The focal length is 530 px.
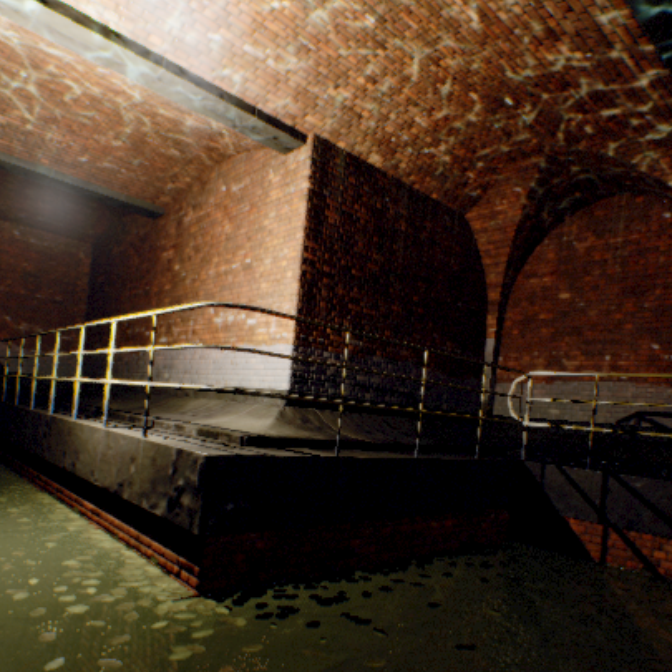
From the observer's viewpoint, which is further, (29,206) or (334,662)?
(29,206)

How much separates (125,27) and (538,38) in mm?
4534

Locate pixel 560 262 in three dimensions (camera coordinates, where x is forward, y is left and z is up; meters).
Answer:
(10.19, -4.34, 1.35)

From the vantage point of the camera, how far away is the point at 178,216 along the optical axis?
38.1ft

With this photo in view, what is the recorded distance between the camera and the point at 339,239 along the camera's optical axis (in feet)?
27.8

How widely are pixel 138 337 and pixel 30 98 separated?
495 centimetres

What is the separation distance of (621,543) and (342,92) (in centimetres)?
692

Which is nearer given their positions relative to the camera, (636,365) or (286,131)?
(286,131)

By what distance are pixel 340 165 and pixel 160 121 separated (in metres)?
3.00

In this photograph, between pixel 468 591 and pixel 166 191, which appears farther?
pixel 166 191

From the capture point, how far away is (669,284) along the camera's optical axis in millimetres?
8585

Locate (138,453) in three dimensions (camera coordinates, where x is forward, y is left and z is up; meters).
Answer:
(5.51, 2.01, -1.24)

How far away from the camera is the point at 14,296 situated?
1459 cm

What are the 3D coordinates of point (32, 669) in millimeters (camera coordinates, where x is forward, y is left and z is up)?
(7669, 4534, -5021)

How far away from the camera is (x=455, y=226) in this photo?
1036 centimetres

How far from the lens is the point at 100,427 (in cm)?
651

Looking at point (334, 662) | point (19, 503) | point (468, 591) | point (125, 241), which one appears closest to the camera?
point (334, 662)

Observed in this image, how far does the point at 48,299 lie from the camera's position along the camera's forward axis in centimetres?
1509

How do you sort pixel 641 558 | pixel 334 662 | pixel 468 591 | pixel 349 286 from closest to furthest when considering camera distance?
pixel 334 662, pixel 641 558, pixel 468 591, pixel 349 286

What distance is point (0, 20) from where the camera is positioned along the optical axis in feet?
23.0

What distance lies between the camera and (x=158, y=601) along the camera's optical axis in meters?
4.85

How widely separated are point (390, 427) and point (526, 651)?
3.84 meters

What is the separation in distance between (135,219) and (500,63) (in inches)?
378
